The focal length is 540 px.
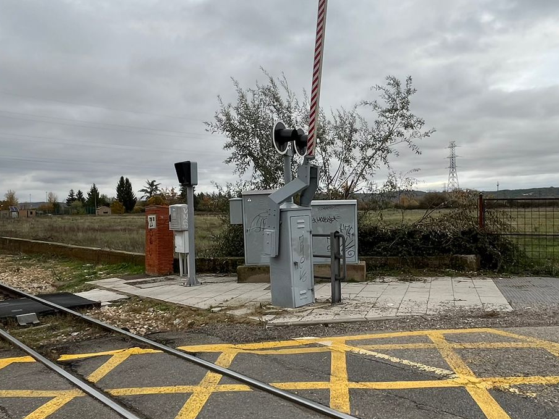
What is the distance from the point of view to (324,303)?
28.8 feet

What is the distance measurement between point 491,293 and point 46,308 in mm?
7561

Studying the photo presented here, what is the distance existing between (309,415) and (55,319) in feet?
19.5

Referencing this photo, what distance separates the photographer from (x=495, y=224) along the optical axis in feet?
39.4

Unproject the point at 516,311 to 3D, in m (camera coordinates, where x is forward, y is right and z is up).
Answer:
(7.48, 3.48, -1.49)

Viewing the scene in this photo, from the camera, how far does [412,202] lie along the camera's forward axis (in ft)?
42.8

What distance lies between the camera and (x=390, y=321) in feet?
23.8

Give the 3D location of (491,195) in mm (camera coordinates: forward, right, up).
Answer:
(12049, 4970, 297)

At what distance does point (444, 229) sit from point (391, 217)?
4.49 ft

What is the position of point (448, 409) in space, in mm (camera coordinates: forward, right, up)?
(3906, 1288, -1508)

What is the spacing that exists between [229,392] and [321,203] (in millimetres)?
7610

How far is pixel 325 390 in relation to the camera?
450 cm

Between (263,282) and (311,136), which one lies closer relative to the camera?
(311,136)

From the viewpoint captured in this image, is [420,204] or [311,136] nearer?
[311,136]

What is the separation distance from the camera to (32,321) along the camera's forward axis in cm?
839

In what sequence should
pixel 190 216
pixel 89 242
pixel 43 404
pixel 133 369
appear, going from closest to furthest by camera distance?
pixel 43 404, pixel 133 369, pixel 190 216, pixel 89 242

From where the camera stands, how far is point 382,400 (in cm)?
419

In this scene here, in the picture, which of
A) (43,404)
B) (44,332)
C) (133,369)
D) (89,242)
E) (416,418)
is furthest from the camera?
(89,242)

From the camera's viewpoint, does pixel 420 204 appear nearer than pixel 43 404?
No

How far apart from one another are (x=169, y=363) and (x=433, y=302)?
4.52 meters

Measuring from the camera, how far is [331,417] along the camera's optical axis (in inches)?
153

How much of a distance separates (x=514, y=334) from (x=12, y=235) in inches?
1083

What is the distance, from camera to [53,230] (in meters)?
29.7
